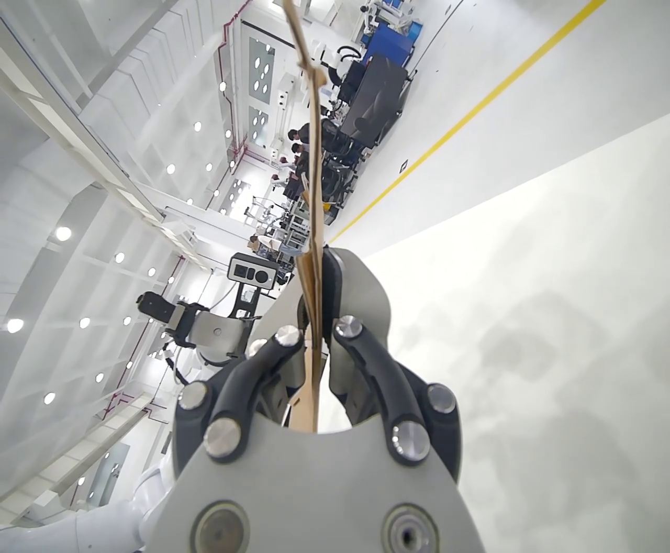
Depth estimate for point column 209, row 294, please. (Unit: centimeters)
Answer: Around 749.1 cm
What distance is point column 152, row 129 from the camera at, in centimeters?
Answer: Around 451.4 cm
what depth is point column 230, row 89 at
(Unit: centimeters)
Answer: Around 652.7 cm
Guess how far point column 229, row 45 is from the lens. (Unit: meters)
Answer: Around 5.525 m
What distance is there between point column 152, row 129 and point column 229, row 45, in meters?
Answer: Around 2.967 m
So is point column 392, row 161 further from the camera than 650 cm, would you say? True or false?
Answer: False
